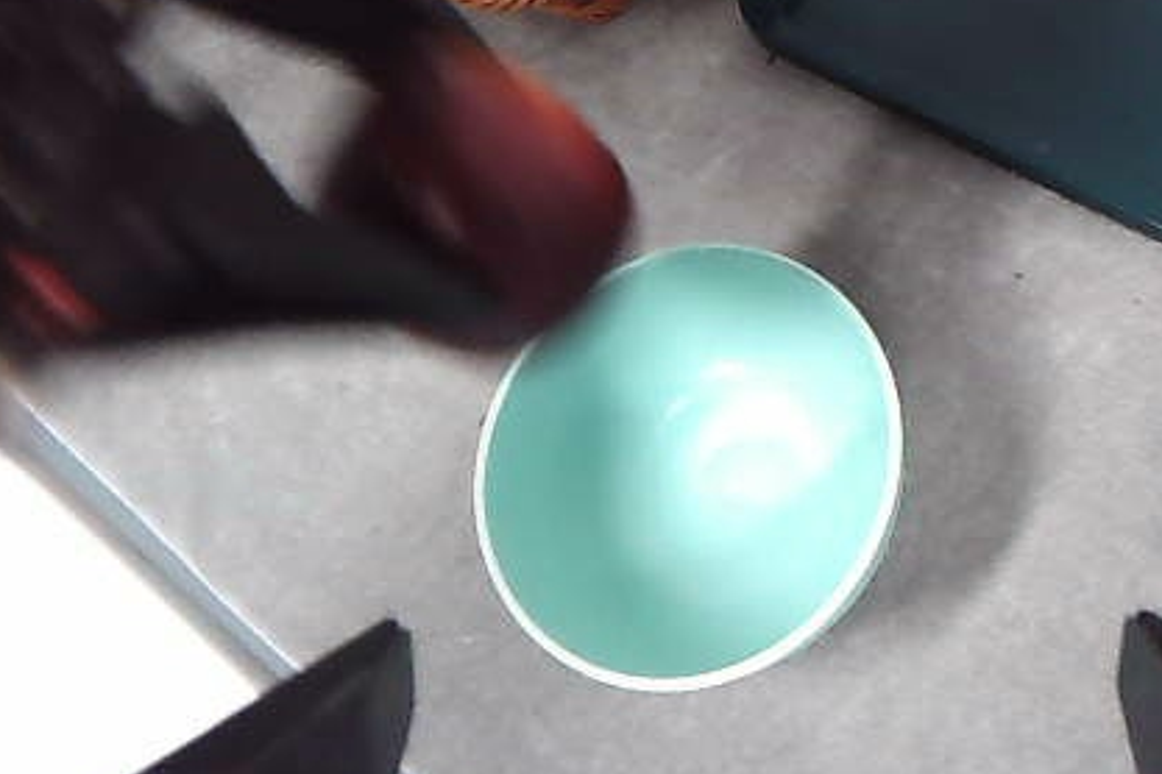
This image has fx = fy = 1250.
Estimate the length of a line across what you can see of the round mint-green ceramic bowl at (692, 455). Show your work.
Real size: about 12.0 cm
Edge pixels: (525, 624), (863, 321)
Apparent size = sqrt((863 - 525)^2 + (624 - 321)^2) = 454 px
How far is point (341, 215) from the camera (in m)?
0.22
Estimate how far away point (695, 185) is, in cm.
42.0
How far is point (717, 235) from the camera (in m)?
0.41
